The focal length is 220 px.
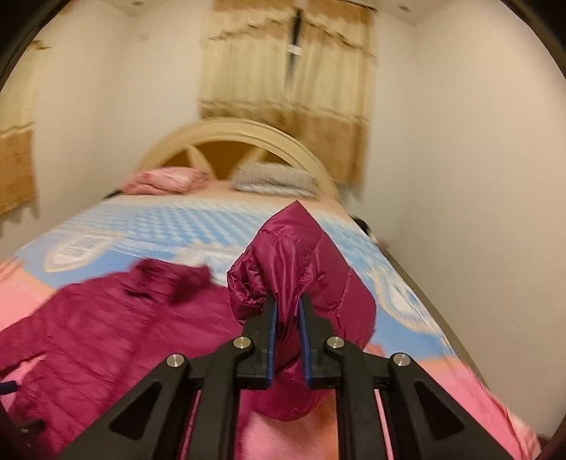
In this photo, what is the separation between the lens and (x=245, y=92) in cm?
146.6

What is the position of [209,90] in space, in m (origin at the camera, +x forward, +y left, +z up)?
(1.427, 0.643, 1.292)

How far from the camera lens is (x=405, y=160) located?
5.494 ft

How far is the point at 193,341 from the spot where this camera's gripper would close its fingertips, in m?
0.27

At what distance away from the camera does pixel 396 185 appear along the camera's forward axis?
5.951 ft

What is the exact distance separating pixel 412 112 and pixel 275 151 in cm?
128.3

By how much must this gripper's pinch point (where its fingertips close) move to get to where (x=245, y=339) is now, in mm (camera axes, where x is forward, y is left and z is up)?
(-54, 16, 1)

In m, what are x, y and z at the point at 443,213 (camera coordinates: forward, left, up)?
(1.227, -1.098, 0.204)

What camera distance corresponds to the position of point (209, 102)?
1.47 metres

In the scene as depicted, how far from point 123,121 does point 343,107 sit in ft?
6.85

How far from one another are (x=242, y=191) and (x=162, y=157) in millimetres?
901

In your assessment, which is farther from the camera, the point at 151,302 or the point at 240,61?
the point at 240,61

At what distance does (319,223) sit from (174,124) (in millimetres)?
1574

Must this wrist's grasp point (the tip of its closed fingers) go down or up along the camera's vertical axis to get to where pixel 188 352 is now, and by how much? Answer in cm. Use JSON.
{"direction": "down", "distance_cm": 14.0}

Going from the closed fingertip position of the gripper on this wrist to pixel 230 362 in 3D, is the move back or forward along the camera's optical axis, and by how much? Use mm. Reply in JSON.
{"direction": "back", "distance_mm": 66}

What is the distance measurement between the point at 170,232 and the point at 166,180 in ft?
2.17

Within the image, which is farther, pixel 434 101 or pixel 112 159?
pixel 112 159

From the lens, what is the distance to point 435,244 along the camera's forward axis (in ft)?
4.33

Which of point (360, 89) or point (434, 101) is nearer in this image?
point (434, 101)

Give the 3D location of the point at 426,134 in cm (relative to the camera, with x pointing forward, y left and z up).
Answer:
(130.2, -111.1, 86.0)

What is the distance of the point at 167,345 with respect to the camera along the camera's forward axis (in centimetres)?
29.6

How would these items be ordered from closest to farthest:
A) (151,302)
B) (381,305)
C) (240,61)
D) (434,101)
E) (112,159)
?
(151,302)
(381,305)
(434,101)
(240,61)
(112,159)

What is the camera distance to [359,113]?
4.971 ft

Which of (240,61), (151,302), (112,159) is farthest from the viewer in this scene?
(112,159)

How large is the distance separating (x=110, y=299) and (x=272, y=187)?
1.25 m

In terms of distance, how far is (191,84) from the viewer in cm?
140.9

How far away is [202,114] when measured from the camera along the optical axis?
4.936ft
